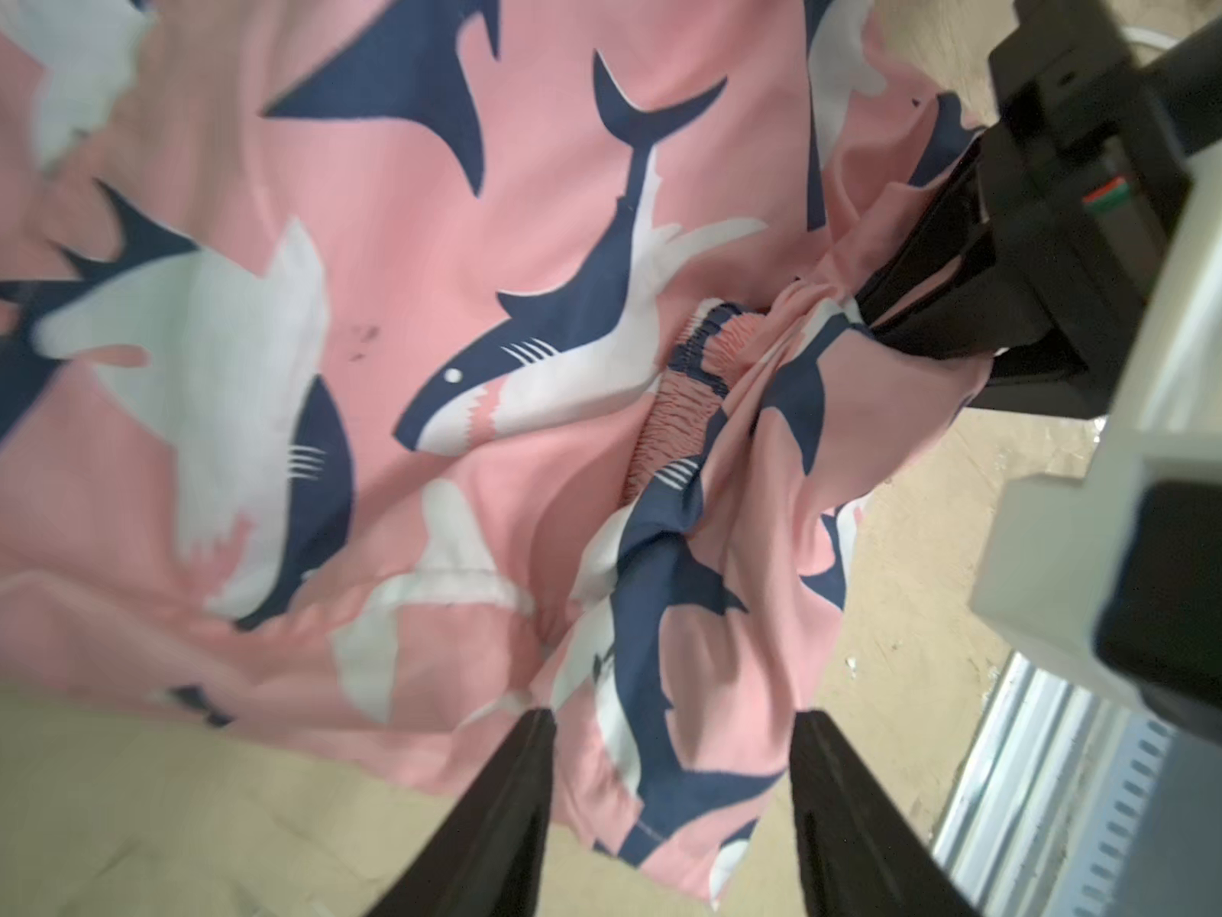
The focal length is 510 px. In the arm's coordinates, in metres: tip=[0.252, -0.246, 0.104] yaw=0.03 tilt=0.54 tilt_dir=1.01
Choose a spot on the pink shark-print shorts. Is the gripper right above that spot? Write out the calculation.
Pink shark-print shorts: at (445, 412)
Spot straight below the gripper: (632, 641)
Gap right in the image ~ -0.049 m
Gap up in the image ~ 0.060 m
Image right, in the arm's axes = (cos(yaw), sin(yaw)) = (cos(0.03), sin(0.03)) = (1.000, 0.030)
Image up, in the arm's axes = (-sin(yaw), cos(yaw)) = (-0.030, 1.000)
Move = gap right * image right + gap up * image up = -0.049 * (1.000, 0.030) + 0.060 * (-0.030, 1.000) = (-0.051, 0.059) m
Target = tip + move = (0.252, -0.246) + (-0.051, 0.059) = (0.201, -0.187) m
Length of the move = sqrt((-0.051)**2 + 0.059**2) = 0.078 m
Lined up (within 0.02 m)? 0.078 >= 0.02, so no
